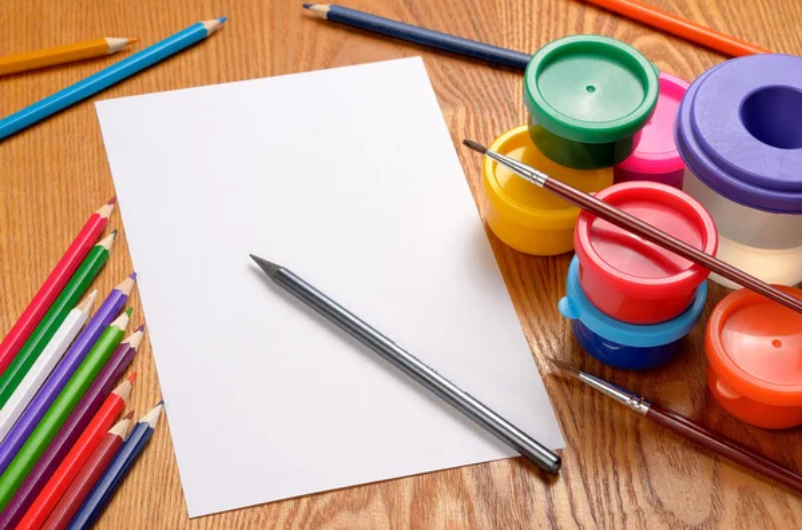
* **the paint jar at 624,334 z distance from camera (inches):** 23.5
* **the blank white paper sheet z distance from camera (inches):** 26.1
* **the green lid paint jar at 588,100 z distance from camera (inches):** 24.3
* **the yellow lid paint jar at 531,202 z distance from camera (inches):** 25.0
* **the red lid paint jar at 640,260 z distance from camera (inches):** 23.2
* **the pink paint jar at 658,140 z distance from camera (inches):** 25.5
